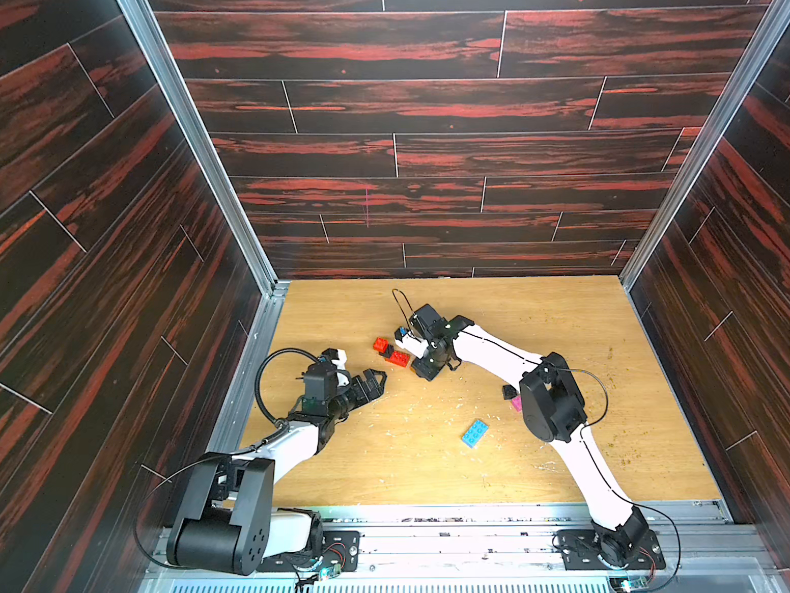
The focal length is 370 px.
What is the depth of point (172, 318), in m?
0.810
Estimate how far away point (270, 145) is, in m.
0.889
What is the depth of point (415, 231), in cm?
108.5
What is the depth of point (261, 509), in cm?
44.5
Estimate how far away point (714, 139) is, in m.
0.863
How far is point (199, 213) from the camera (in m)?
0.903
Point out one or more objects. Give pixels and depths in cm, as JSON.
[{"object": "aluminium front rail", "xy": [509, 548], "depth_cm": 76.7}]
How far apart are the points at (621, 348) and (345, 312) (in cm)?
82.6
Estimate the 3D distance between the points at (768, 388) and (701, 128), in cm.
59.9
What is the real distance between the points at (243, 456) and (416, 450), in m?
0.475
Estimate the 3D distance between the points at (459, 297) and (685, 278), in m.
0.615
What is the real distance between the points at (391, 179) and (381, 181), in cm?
2.7
